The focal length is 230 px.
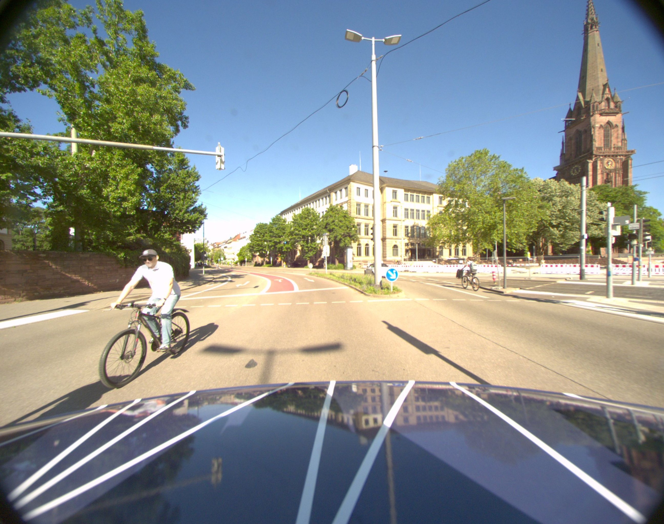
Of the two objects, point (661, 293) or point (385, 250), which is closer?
point (661, 293)

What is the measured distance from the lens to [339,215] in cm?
4429

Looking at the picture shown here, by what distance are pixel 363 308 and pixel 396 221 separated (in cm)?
5072

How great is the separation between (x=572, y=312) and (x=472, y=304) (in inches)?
112

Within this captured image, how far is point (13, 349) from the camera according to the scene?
5.22 meters

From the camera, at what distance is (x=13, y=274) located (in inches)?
406

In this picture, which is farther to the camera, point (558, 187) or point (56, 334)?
point (558, 187)

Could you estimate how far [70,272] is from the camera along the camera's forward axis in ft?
40.4

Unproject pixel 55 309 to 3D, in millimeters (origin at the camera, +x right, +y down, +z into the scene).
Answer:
(-11607, 1871, 9754)

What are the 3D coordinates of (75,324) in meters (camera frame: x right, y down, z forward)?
(-8.22, 1.92, 7.43)

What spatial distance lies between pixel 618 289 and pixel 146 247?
30811 mm

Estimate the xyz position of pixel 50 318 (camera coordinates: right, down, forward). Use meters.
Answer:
(-10.04, 1.93, 8.29)

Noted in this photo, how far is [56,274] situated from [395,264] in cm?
4232

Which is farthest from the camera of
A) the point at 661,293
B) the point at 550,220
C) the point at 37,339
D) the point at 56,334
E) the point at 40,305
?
the point at 550,220

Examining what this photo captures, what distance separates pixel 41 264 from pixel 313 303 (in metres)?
13.3

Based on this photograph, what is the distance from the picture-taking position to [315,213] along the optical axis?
5362cm

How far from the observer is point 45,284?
446 inches

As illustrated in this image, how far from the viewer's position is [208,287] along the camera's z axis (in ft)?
60.6

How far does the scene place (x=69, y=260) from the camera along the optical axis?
1225cm

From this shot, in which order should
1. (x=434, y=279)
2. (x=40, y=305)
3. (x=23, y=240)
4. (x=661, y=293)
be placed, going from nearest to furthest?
(x=40, y=305), (x=661, y=293), (x=434, y=279), (x=23, y=240)

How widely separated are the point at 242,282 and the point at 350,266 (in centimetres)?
2479

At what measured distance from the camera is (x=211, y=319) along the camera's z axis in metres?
7.41

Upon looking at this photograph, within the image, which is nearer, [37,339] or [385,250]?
[37,339]
